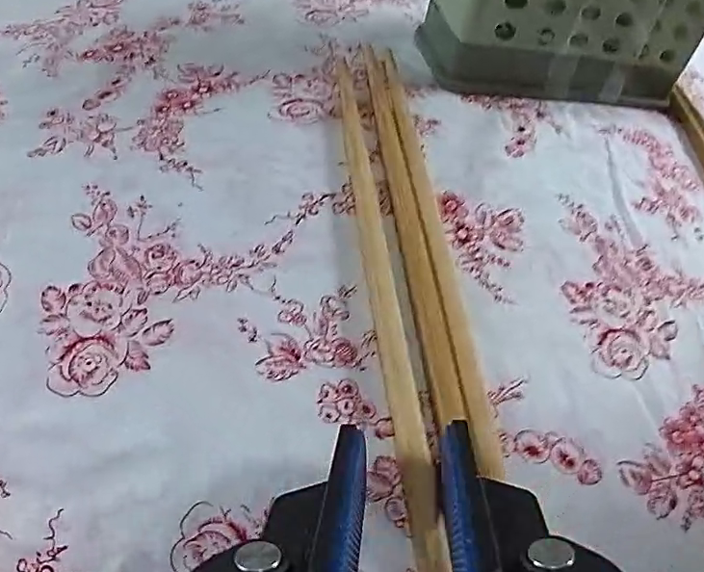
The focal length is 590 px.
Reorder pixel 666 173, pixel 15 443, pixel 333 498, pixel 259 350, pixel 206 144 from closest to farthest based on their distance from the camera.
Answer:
pixel 333 498, pixel 15 443, pixel 259 350, pixel 206 144, pixel 666 173

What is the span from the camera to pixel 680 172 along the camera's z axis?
0.23 m

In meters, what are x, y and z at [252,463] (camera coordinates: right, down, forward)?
(-0.023, 0.040, 0.129)

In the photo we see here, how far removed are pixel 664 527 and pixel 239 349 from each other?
0.12 m

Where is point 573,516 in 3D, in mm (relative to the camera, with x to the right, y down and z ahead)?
(52, 56, 128)

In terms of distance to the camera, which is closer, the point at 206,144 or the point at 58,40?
the point at 206,144

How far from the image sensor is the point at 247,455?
13.0 cm

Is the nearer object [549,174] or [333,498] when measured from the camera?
[333,498]

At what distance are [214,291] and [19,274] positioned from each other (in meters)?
0.06

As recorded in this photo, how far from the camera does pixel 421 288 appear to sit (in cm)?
16.3

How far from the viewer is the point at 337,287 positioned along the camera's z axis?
164 millimetres

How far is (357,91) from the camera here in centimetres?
22.6

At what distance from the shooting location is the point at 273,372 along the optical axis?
0.473ft

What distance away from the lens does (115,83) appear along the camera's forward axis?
0.694 feet

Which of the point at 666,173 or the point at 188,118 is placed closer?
the point at 188,118

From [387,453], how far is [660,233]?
13.6 centimetres

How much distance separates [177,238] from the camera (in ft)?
0.55

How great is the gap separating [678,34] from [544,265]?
0.15 m

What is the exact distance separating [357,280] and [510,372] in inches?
1.93

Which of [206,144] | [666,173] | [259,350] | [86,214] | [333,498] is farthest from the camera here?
[666,173]

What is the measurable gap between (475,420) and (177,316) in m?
0.08

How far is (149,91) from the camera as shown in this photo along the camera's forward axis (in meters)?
0.21

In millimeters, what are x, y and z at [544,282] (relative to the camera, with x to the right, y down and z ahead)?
(59, -1, 175)
